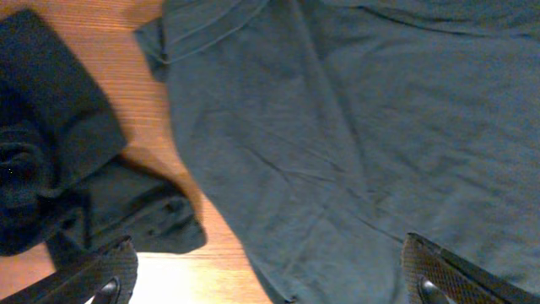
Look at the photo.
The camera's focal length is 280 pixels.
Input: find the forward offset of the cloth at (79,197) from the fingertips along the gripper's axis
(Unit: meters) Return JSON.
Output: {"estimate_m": 0.175}
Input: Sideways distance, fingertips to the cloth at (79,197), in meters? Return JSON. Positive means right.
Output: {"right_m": -0.210}
